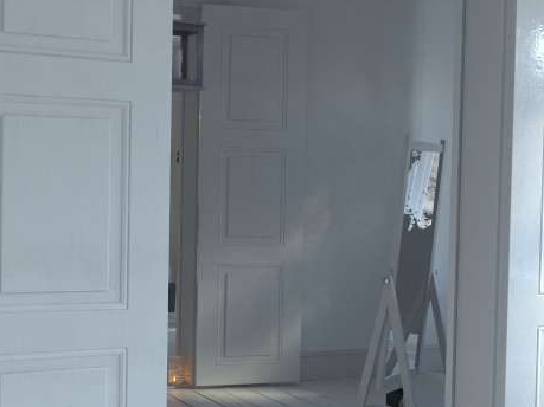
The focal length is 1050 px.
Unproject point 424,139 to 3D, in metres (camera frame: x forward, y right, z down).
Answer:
(7.18, 1.05, -0.44)

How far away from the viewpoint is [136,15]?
3.07 meters

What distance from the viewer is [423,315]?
16.4ft

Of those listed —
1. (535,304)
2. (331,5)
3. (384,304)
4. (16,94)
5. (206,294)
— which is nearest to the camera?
(16,94)

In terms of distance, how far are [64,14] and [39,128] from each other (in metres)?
0.33

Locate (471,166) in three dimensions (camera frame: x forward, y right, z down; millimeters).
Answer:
(3900, 744, -139)

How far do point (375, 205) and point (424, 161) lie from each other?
224 centimetres

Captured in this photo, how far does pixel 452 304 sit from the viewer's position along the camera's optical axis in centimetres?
400

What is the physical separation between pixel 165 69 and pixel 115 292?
67cm

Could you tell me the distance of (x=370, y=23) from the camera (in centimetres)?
697

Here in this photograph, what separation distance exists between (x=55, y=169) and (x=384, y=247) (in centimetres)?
432

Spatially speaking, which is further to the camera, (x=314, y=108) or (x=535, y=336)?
(x=314, y=108)

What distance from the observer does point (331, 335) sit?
22.6ft

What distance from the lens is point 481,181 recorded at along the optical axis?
3.84 metres

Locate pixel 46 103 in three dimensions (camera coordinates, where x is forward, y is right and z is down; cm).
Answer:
(298, -63, -28)

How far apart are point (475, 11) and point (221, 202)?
2862 millimetres

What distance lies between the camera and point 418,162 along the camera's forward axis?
15.5 ft

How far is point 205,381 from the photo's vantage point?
21.1 feet

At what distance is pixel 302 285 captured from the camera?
268 inches

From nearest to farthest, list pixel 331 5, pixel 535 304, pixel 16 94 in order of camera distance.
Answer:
pixel 16 94 < pixel 535 304 < pixel 331 5

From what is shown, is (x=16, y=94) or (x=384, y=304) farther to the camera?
(x=384, y=304)

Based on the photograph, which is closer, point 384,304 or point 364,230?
point 384,304

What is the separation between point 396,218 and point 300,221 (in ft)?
6.66
